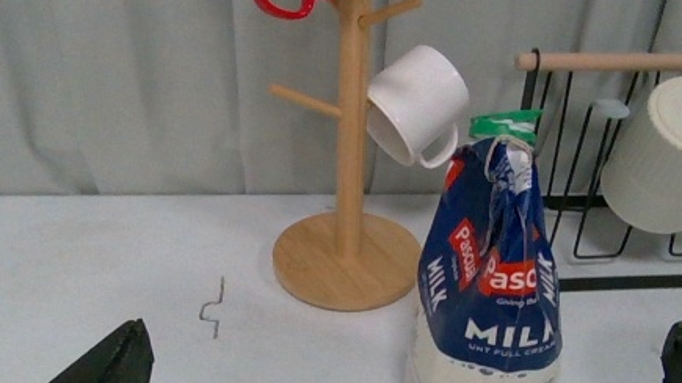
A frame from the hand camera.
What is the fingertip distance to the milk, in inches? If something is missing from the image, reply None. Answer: 7.3
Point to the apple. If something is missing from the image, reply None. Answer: None
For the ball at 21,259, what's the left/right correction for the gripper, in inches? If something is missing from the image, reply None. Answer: None
